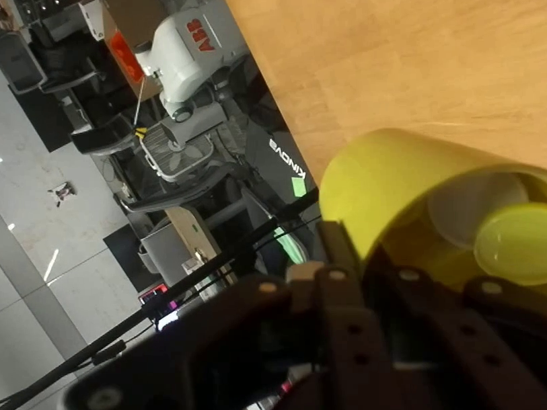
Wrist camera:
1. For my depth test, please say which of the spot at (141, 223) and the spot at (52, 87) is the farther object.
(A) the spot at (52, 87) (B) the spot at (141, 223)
B
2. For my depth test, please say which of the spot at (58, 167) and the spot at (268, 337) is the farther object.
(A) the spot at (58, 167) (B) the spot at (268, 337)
A
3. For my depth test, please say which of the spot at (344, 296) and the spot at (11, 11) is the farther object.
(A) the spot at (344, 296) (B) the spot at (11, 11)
B
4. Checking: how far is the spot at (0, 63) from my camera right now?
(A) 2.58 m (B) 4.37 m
B
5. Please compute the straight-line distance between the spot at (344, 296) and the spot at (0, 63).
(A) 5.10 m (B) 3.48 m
A
